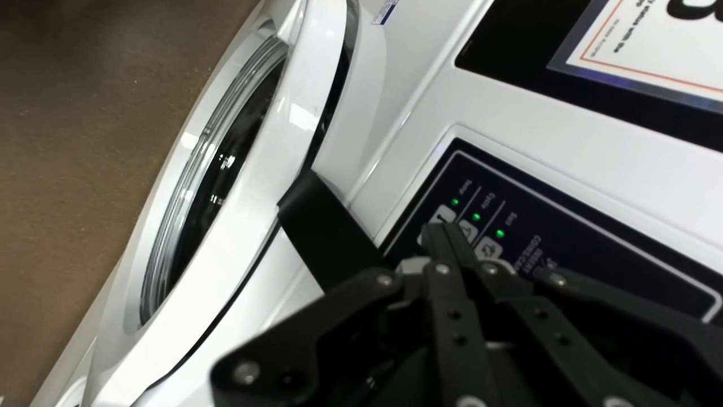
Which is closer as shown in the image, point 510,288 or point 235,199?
point 510,288

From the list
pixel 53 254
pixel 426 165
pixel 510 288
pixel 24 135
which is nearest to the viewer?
pixel 510 288

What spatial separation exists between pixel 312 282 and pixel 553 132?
0.160 metres

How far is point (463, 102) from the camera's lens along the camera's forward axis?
0.223 metres

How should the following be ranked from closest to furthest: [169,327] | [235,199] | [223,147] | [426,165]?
[426,165]
[235,199]
[169,327]
[223,147]

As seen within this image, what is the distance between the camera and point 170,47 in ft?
3.030

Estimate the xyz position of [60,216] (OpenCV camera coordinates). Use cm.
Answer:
(-71.0, 2.7, 96.6)

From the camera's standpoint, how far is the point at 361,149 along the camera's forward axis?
298mm

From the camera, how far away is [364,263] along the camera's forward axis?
0.218 metres

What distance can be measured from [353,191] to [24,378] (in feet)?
4.213

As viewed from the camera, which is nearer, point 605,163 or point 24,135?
point 605,163

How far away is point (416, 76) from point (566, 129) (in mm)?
116

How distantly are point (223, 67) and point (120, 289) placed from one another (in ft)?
1.189

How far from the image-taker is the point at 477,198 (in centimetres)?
19.5

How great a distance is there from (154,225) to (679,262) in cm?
65.3

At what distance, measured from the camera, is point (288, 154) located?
1.079 feet

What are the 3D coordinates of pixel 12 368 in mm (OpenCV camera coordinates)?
(-901, 418, 1059)

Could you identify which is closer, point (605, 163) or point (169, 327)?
point (605, 163)

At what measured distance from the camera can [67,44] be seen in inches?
33.61

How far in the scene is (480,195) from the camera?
0.637ft

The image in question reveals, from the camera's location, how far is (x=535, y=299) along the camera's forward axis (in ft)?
0.338

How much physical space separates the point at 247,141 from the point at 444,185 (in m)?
0.437

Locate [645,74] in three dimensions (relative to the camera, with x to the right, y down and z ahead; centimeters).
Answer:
(11.0, -5.1, 16.2)
